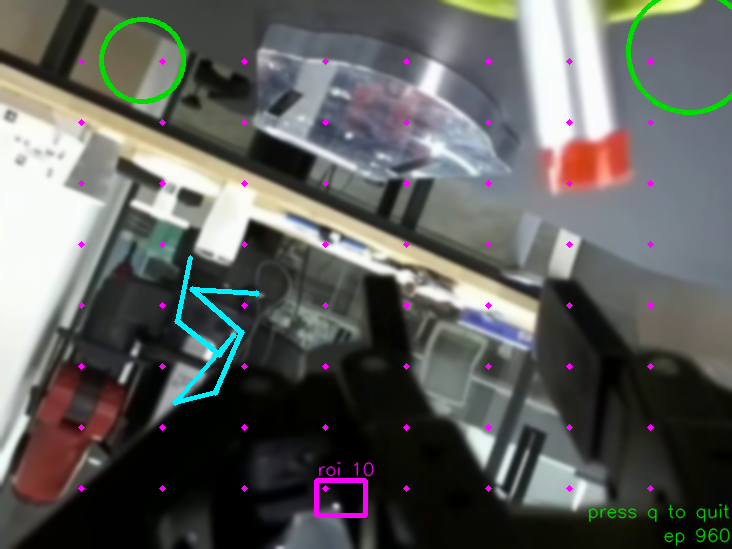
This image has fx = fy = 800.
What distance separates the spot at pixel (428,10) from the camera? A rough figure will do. It's 40cm away.
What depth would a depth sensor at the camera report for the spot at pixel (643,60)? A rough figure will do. It's roughly 37cm from the lens.
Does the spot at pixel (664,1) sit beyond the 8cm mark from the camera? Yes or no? Yes.
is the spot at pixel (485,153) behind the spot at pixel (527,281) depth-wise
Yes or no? No.
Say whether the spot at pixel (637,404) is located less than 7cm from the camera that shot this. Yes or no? No.
